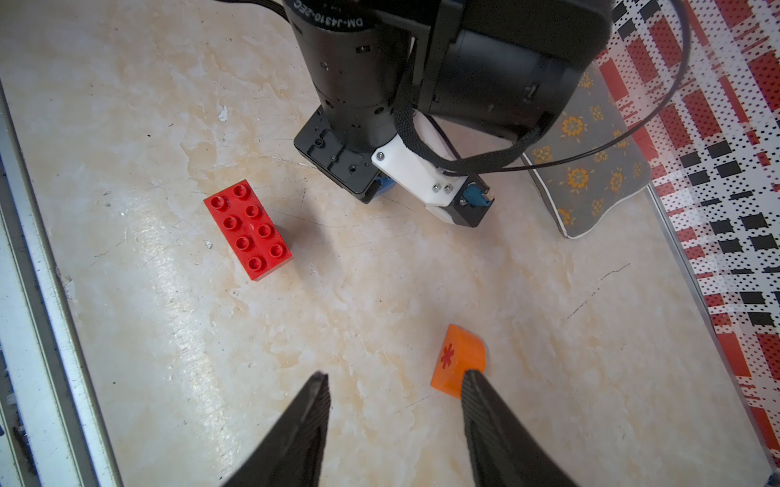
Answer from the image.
Give me the longest visible dimension of the wide red studded plastic brick.
(A) 7 centimeters (B) 12 centimeters
A
How far away does the wide red studded plastic brick sit from the point where this was shot?
(A) 9 centimeters (B) 20 centimeters
B
